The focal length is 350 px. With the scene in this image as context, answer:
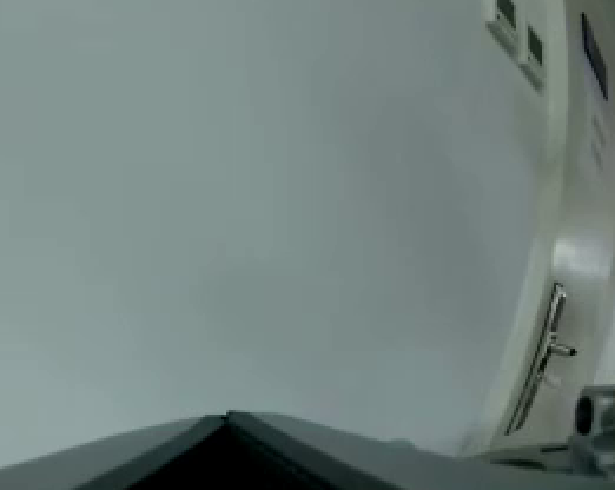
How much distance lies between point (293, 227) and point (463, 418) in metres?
0.467

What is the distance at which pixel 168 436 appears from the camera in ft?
0.277

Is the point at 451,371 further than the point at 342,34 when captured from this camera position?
Yes

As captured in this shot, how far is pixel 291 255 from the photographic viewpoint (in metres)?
0.272

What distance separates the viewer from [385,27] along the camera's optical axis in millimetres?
308

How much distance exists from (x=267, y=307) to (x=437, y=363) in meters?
0.281

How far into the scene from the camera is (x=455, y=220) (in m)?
0.415

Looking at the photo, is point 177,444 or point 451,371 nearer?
point 177,444

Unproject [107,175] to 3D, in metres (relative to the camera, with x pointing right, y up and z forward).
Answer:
(-0.114, 0.041, 0.181)

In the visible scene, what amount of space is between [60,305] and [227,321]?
0.114m

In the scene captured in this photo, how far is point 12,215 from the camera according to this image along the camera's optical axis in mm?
151

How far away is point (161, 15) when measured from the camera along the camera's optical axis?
186 mm

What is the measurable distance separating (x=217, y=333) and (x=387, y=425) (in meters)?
0.266

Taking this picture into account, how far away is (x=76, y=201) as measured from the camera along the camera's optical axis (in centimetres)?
17.2

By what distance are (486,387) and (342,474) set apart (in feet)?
1.991

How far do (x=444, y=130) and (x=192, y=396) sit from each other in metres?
0.360

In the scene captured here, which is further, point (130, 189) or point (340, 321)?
point (340, 321)

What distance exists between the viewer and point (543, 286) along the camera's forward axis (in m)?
0.581

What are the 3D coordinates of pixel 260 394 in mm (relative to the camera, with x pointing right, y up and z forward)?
(-35, -121, 274)

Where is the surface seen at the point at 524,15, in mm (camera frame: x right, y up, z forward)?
(374, 369, 505)

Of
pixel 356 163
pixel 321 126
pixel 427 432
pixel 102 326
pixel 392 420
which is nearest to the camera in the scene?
pixel 102 326

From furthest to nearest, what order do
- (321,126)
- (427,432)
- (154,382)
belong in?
1. (427,432)
2. (321,126)
3. (154,382)

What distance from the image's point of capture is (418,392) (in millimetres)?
424
